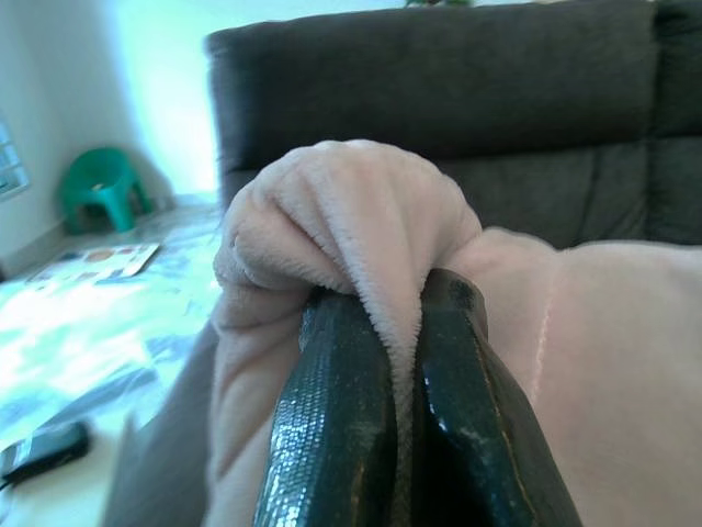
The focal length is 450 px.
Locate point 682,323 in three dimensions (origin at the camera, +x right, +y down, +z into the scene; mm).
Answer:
(79, 16, 104)

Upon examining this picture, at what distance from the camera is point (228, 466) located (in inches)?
3.91

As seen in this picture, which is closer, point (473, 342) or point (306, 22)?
point (473, 342)

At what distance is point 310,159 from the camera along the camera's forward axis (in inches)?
3.21

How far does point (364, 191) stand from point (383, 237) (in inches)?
0.40

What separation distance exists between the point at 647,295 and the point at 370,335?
85 millimetres

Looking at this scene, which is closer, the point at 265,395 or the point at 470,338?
the point at 470,338

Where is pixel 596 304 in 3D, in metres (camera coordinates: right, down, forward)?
(0.061, 0.012, 0.110)

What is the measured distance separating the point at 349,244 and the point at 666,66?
841mm

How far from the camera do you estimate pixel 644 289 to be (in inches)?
4.37

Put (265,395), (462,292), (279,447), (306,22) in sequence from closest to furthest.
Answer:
(279,447) < (462,292) < (265,395) < (306,22)

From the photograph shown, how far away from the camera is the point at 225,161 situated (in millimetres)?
652

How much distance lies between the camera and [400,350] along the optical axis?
0.064 meters

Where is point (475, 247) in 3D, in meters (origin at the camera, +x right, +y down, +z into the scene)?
(0.031, -0.002, 0.110)

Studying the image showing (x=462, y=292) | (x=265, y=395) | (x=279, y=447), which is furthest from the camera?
(x=265, y=395)

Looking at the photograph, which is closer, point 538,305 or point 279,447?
point 279,447

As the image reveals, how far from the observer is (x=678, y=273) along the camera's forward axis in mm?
113

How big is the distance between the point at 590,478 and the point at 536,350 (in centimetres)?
2.7

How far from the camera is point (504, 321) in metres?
0.102

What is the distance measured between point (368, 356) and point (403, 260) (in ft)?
0.062

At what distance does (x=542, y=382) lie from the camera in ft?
0.313

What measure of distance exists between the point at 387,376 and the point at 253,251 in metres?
0.038

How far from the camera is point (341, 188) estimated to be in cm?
7.8
